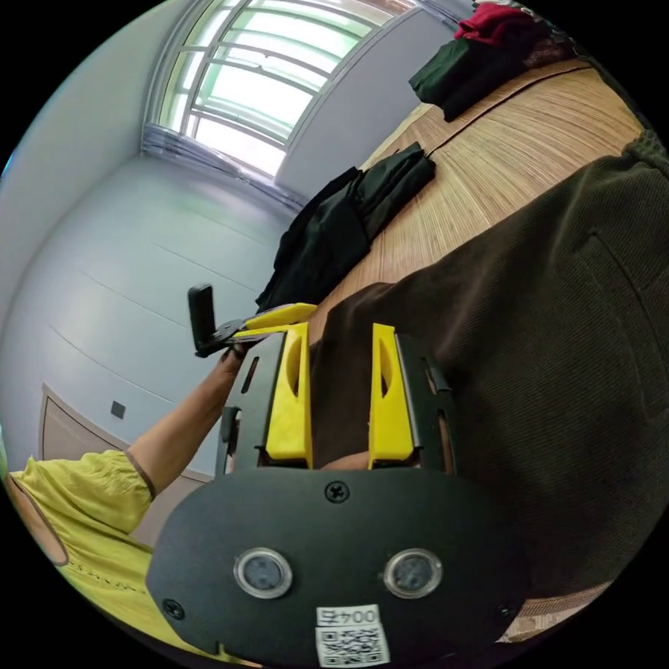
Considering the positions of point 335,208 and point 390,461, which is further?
point 335,208

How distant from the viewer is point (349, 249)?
499 mm

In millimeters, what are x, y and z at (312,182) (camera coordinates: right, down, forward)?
(-239, -1558, 1804)

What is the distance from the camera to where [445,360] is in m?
0.162

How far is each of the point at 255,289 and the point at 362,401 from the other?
5.683ft

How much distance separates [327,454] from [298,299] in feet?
1.650

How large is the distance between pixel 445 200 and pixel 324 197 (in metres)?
0.426

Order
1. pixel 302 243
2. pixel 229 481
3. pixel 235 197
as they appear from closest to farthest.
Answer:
1. pixel 229 481
2. pixel 302 243
3. pixel 235 197

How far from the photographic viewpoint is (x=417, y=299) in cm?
21.3

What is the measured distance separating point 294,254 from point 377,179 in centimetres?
36.7

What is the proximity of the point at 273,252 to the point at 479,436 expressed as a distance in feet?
7.075

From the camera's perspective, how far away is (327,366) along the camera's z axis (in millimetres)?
325

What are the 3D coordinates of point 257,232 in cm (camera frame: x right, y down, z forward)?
(-79.9, -104.0, 190.7)

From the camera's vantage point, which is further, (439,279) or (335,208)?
(335,208)

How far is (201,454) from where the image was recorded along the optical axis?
1186 millimetres

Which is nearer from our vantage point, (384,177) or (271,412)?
(271,412)

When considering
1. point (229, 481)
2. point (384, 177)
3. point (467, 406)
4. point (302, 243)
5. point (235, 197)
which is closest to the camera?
point (229, 481)

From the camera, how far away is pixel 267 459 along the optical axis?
61 millimetres

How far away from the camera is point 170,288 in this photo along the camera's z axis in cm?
131.8

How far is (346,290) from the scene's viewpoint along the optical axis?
1.609 ft

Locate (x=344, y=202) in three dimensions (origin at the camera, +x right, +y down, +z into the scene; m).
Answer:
(0.024, -0.345, 0.478)

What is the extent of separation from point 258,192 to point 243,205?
8.84 inches

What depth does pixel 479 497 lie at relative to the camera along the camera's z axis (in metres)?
0.039
